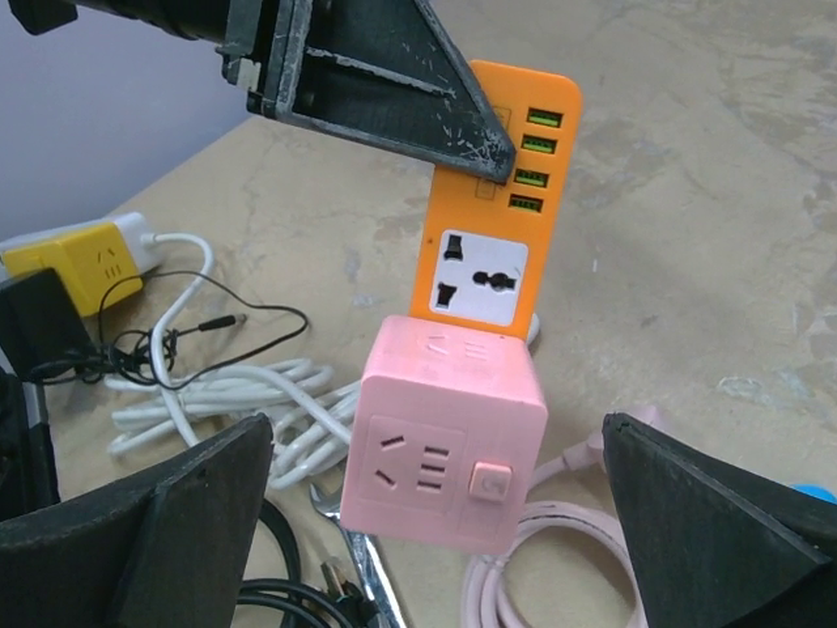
<question>A tally swapped the sizes of the two items. Which item, the pink plug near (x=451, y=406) or the socket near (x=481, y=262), did it record as the large one?</question>
<answer>The socket</answer>
<question>To fill a windowsill from end to end, which would you need a smaller number of, the pink plug or the socket?</question>
<answer>The pink plug</answer>
<question>Compared with the pink plug, does the socket have more room between it and the photo's bottom edge?</question>
<answer>Yes</answer>
